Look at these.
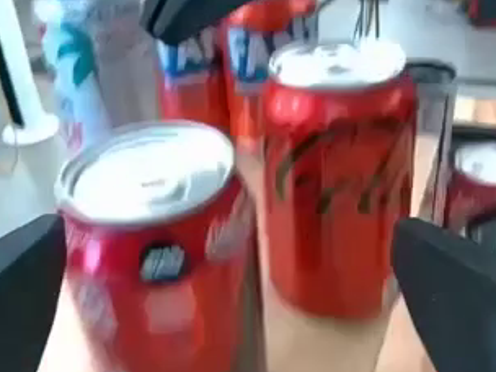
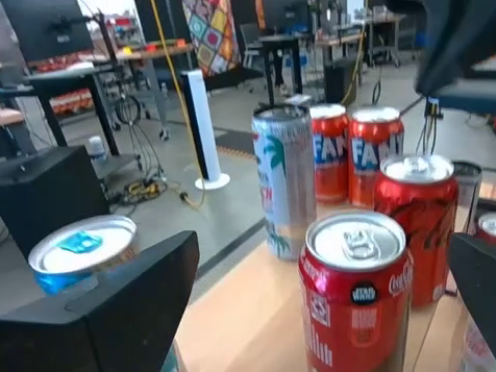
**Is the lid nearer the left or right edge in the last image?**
right

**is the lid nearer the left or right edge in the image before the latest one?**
left

